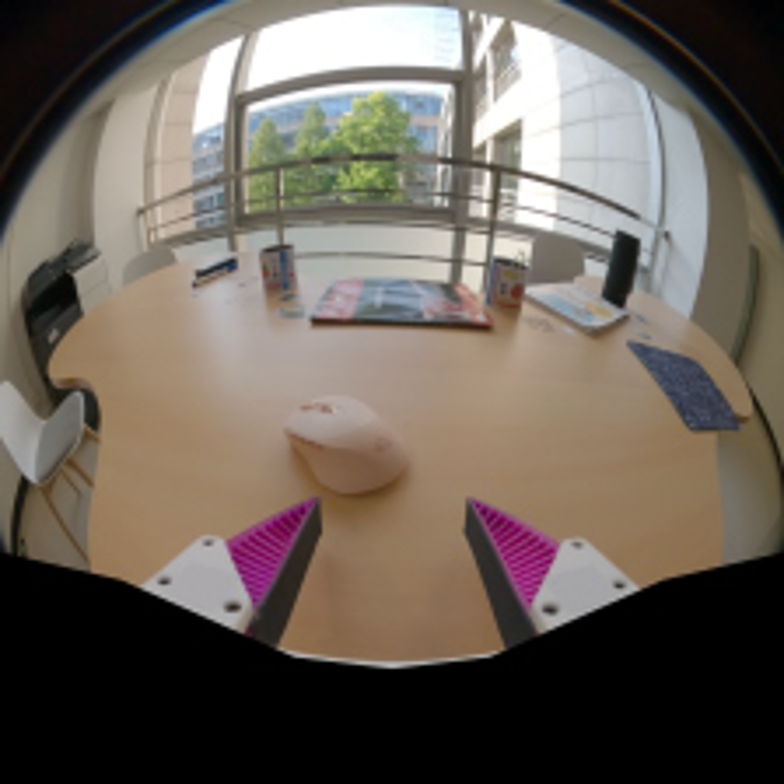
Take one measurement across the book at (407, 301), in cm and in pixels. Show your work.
Actual size ≈ 27.9 cm
Endpoints: (320, 298), (481, 304)
Apparent size = √((481 - 320)² + (304 - 298)²) = 161 px
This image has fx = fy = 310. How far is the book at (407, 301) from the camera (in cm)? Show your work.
Distance from the camera = focal length × actual size / apparent size = 310 × 27.9 / 161 = 53.7 cm
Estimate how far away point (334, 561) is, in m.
0.179
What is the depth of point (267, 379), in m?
0.333
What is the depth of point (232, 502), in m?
0.208
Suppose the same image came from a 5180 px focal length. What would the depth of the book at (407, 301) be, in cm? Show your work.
Distance from the camera = focal length × actual size / apparent size = 5180 × 27.9 / 161 = 897.7 cm
